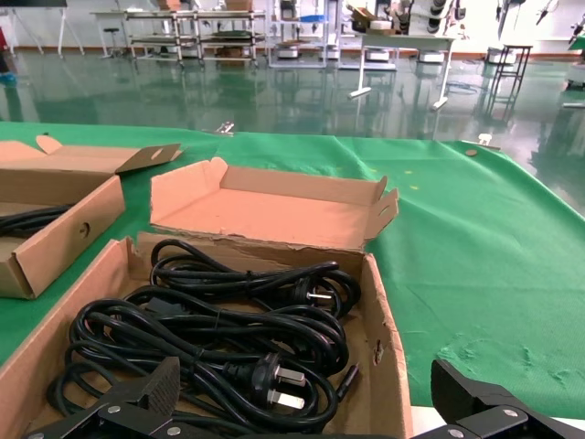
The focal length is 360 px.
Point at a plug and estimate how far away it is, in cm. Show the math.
Location: (260, 379)
Edges: (227, 378), (306, 382)
Size in the image = sqrt((306 - 227)**2 + (382 - 378)**2) = 79 px
Real size ~ 5.3 cm
Distance = focal length * real size / size in the image = 360 * 5.3 / 79 = 24.2 cm
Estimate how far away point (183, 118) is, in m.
3.19
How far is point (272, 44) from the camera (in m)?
4.63
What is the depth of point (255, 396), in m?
0.23
